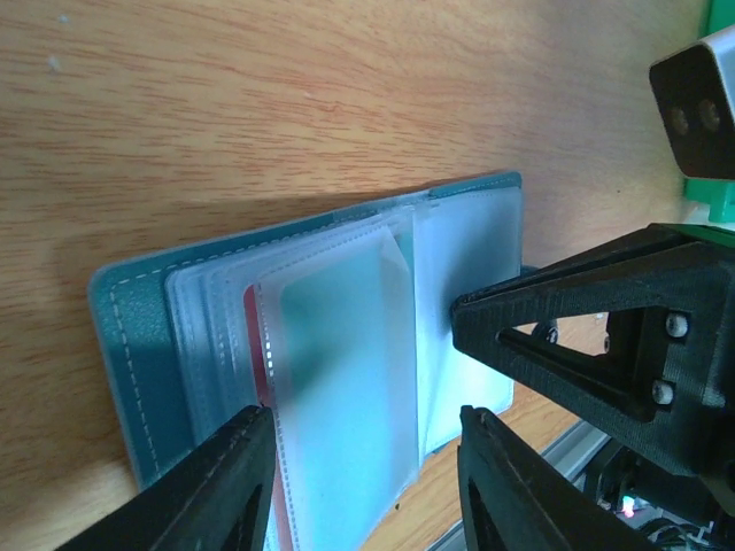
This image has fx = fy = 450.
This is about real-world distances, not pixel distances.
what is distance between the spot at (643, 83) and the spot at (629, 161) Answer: Around 46 millimetres, point to point.
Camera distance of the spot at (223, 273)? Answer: 91 millimetres, roughly.
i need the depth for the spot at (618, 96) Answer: It's about 246 millimetres away.
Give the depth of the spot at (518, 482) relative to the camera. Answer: The spot at (518, 482) sits about 64 millimetres away.
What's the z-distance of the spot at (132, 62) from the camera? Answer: 82 millimetres.
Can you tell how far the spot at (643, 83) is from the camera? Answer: Maybe 269 millimetres.
